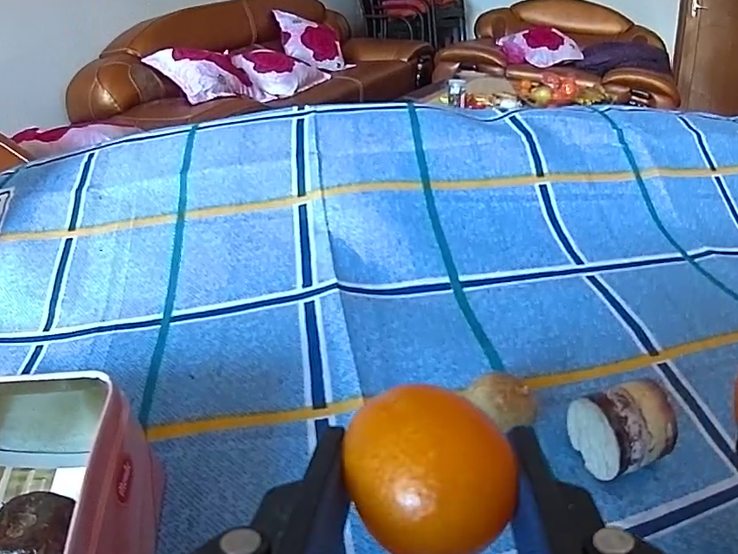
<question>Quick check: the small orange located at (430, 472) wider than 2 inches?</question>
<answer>No.</answer>
